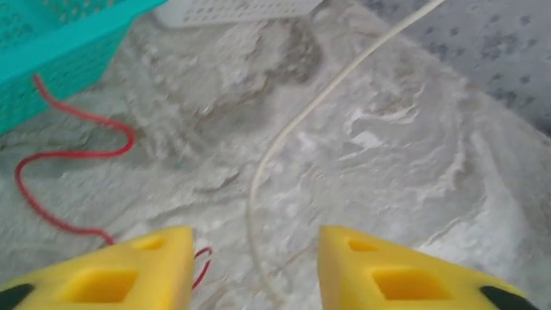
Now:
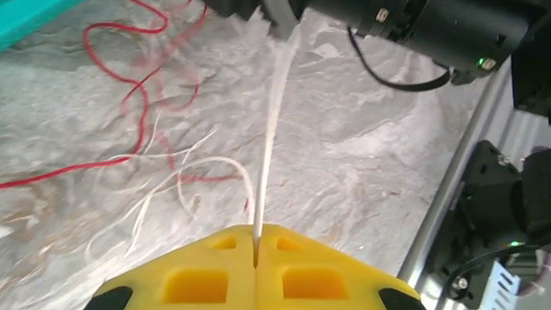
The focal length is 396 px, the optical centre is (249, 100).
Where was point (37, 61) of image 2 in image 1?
[9, 168]
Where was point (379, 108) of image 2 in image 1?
[444, 204]
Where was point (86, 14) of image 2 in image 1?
[78, 110]
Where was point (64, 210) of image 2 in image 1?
out of view
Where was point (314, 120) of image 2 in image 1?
[369, 225]
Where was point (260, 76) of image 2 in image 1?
[294, 174]
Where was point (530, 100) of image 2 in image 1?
moved
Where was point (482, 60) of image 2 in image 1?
moved
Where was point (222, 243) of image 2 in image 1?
on the gripper
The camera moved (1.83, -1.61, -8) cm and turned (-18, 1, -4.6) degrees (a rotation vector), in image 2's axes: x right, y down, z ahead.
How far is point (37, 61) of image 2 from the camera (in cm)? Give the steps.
Match in image 1: (9, 168)
Lens distortion: small
With the camera's turn undone = (9, 168) rotated by (18, -1, 4.6) degrees = (-1, 23)
Parallax in x = -1 - 37 = -38 px
Pixels from centre = -1 - 249 = -250 px
Depth = (focal length * move right - pixels from centre * move ahead) / parallax = (396 * 1.83 - (-250) * (-8)) / (-38) = (724.68 - 2000) / (-38) = -1275.32 / (-38) = 33.6 cm
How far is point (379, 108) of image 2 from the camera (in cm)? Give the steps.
Match in image 1: (444, 204)
Lens distortion: small
With the camera's turn undone = (444, 204) rotated by (18, -1, 4.6) degrees = (425, 91)
Parallax in x = 425 - 379 = 46 px
Pixels from centre = 425 - 249 = 176 px
Depth = (focal length * move right - pixels from centre * move ahead) / parallax = (396 * 1.83 - 176 * (-8)) / 46 = (724.68 - (-1408)) / 46 = 2132.68 / 46 = 46.4 cm
